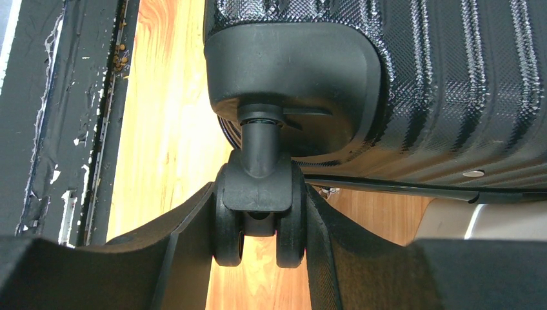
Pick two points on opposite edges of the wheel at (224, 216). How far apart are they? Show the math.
Physical span ≈ 1.2 cm
Endpoints: (215, 216), (242, 217)
Span in the image = √((242 - 215)² + (217 - 216)²) = 27 px
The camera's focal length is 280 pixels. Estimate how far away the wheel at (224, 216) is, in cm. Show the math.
Depth = focal length × physical span / span in the image = 280 × 1.2 / 27 = 12.4 cm
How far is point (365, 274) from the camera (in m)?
0.049
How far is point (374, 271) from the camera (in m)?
0.047
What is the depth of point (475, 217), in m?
0.240
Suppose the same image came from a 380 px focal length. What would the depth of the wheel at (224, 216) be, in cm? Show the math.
Depth = focal length × physical span / span in the image = 380 × 1.2 / 27 = 16.9 cm
